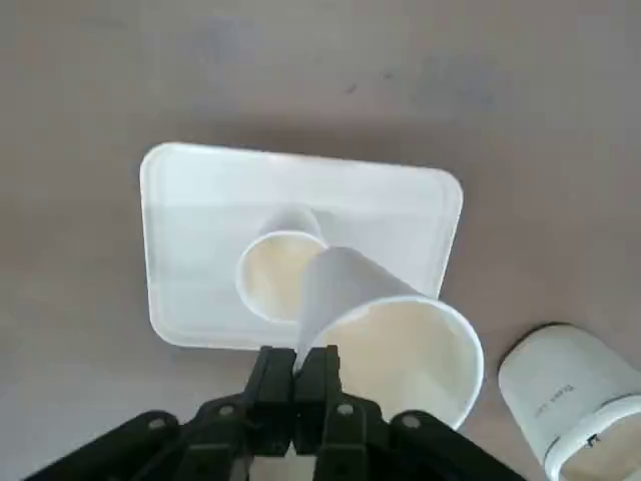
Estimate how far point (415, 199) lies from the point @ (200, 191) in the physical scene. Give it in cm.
About 20.7 cm apart.

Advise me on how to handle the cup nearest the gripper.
Grip it gently by its rim or side so it isn't crushed or knocked into the cup beside it.

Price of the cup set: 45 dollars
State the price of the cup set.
45 dollars

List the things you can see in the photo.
White tray, three white cups, black gripper

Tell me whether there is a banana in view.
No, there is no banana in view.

